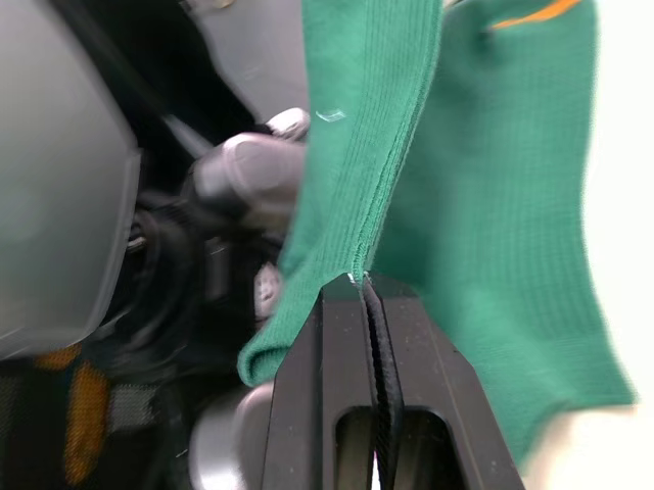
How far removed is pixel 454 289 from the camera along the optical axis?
0.460 feet

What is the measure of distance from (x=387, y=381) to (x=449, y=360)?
0.035 ft

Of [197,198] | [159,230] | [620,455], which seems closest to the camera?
[620,455]

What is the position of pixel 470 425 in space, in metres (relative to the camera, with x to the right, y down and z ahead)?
(0.021, 0.026, 0.057)

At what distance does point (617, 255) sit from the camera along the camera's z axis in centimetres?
13.5

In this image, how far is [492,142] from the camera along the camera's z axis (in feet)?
0.544

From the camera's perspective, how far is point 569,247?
138mm

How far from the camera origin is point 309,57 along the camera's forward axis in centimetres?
16.2

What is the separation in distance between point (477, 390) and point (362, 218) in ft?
0.182

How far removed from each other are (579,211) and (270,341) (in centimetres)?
12.0

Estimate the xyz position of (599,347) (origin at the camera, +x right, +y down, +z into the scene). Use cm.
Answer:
(8.7, 3.4, 12.5)

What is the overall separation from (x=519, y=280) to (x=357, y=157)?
69 mm

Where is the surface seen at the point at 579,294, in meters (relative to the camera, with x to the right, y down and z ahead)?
(0.084, 0.017, 0.131)

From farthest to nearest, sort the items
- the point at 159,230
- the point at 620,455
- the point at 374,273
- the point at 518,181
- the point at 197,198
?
the point at 197,198
the point at 159,230
the point at 518,181
the point at 620,455
the point at 374,273

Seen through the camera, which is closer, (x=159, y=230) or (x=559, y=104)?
(x=559, y=104)

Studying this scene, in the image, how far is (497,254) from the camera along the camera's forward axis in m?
0.141

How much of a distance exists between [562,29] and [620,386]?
150 millimetres

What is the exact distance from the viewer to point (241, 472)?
0.857 feet

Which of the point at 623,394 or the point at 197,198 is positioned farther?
the point at 197,198

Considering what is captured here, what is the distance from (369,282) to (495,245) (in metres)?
0.078

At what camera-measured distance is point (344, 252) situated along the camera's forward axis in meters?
0.104

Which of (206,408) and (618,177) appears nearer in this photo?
(618,177)

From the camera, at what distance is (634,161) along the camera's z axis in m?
0.148
